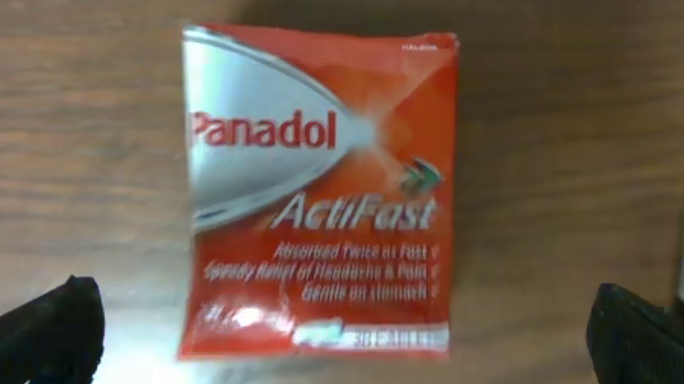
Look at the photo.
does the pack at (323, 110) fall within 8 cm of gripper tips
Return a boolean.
True
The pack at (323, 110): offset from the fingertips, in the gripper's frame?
Left: 0.5 cm, up: 2.8 cm, forward: 4.1 cm
